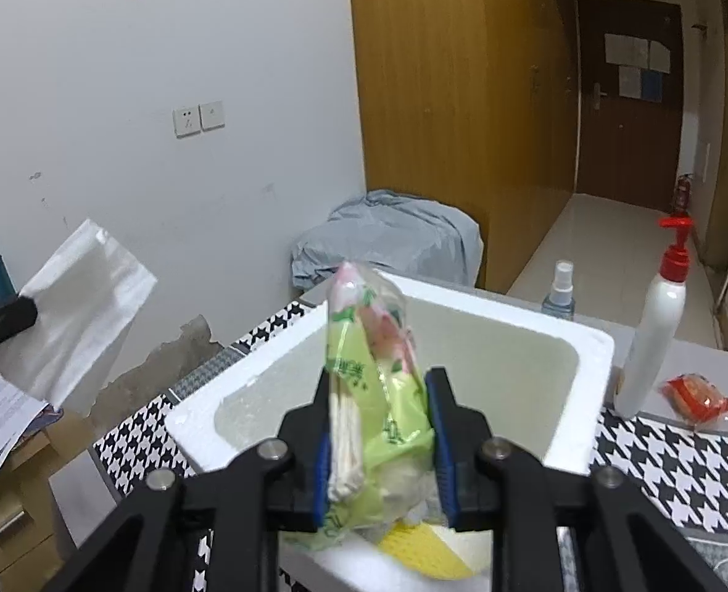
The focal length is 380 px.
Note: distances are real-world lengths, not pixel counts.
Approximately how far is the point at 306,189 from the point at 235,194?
0.329 metres

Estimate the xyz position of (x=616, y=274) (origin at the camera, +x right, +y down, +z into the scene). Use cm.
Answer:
(152.8, -11.8, 193.0)

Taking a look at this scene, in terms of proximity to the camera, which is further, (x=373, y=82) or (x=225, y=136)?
(x=373, y=82)

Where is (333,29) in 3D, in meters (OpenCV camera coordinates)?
(-0.136, -1.057, 1.237)

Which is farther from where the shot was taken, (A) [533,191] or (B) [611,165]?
(B) [611,165]

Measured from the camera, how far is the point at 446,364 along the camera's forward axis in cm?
24.5

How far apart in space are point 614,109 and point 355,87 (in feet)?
9.043

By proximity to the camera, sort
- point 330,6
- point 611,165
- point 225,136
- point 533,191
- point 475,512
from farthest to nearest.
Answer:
point 611,165
point 533,191
point 330,6
point 225,136
point 475,512

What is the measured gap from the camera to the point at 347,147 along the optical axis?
4.975ft

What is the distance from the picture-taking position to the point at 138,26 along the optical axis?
2.305 ft

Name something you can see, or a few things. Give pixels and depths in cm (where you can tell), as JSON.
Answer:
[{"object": "foam box", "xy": [585, 347], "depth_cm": 17.8}, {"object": "houndstooth cloth", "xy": [715, 476]}, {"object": "red packet", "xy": [698, 396], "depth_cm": 26.8}, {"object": "white pump bottle", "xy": [654, 330], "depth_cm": 25.1}, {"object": "green-and-pink plastic tissue pack", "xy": [374, 355], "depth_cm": 10.0}, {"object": "small spray bottle", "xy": [561, 292], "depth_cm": 33.3}]

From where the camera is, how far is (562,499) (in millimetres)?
63

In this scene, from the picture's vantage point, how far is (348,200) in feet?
5.298

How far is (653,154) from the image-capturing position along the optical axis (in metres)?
2.567

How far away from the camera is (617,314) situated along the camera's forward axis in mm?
1611

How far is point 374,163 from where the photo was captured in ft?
5.269

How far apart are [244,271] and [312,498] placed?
1.289m

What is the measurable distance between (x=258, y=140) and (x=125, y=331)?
1.123 meters
